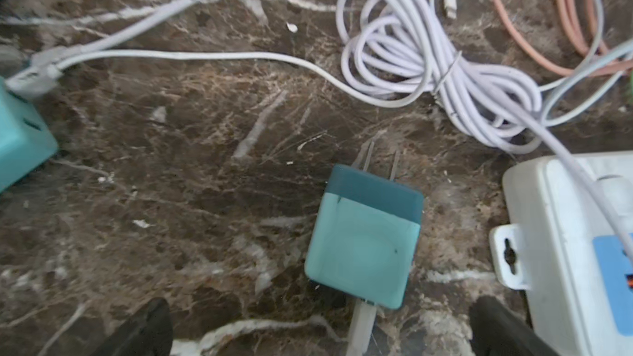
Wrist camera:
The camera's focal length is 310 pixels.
Would lifting the white power strip straight up in the picture leave it on the left side of the image?
[A] no
[B] yes
A
If the white power strip had been mistakenly moved to exactly where the teal plug is, which way would it need to go back in the image, right or left?
[A] left
[B] right
B
